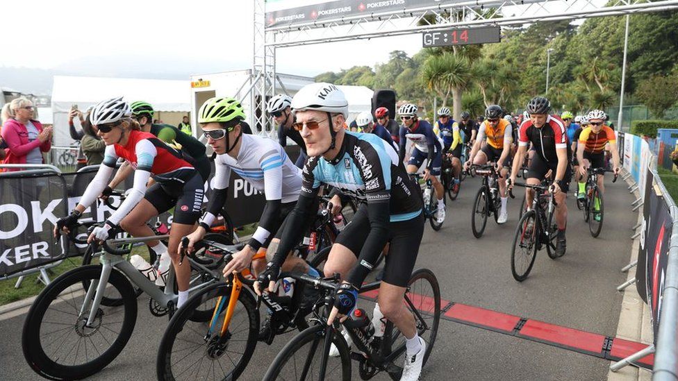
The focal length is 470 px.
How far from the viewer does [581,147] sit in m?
8.61

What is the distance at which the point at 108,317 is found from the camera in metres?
3.92

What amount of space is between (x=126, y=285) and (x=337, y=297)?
208 centimetres

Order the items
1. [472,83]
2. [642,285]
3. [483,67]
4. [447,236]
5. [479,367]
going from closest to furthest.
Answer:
[479,367]
[642,285]
[447,236]
[472,83]
[483,67]

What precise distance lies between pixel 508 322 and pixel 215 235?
2954 millimetres

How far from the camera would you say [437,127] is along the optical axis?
41.6 ft

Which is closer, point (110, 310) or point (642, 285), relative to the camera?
point (110, 310)

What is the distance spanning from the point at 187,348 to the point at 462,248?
516cm

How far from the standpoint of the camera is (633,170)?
1510 centimetres

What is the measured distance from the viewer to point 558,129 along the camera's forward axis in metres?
6.15

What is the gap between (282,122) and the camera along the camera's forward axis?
5938 millimetres

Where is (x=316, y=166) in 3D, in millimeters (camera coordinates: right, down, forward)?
(-150, -161, 3102)

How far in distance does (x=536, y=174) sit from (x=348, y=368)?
489 cm

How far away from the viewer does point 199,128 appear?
20.3 meters

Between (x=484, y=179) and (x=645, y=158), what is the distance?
602 cm

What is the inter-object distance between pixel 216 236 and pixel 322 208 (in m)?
1.61

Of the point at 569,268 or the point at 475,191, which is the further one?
the point at 475,191

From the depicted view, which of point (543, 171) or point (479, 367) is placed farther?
point (543, 171)

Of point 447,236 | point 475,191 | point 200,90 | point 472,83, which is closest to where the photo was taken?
point 447,236

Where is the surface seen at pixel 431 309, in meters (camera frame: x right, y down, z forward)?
(0.74, 0.96, 3.77)

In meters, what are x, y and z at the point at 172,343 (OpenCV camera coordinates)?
(-1.04, 0.96, 2.93)

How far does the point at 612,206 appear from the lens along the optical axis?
10.7 meters

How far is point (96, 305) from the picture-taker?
366cm
